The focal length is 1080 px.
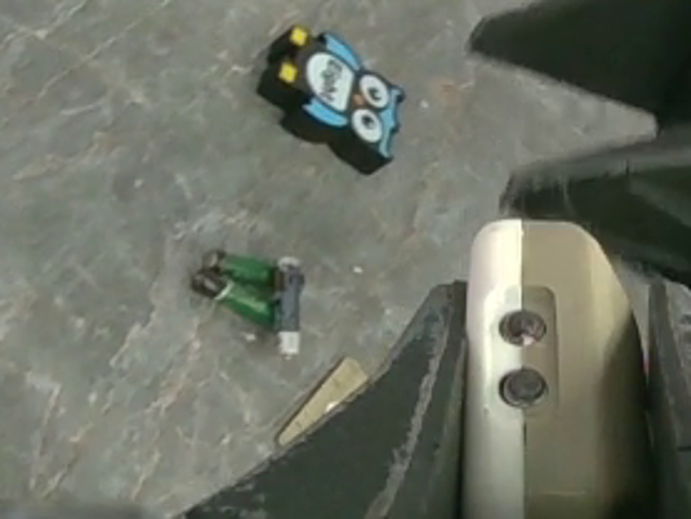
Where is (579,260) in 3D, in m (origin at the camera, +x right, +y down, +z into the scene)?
(0.028, 0.000, 0.126)

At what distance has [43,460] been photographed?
38.7 centimetres

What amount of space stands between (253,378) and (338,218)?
96mm

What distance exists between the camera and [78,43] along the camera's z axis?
1.506 feet

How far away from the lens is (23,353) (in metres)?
0.397

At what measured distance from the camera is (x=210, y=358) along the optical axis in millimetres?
441

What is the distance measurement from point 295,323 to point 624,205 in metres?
0.185

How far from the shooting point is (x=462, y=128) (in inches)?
23.66

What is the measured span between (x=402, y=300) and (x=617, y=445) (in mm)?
406

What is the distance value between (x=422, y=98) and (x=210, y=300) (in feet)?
0.632

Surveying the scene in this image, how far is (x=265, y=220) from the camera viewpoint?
486mm

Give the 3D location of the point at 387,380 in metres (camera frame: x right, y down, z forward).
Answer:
(0.005, 0.012, 0.108)

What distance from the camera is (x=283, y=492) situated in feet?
0.272

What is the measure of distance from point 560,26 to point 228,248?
0.173 meters

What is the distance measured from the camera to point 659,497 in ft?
0.364

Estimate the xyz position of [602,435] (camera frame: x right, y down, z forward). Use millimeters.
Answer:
(27, 18, 112)

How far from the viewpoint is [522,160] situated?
2.047 ft
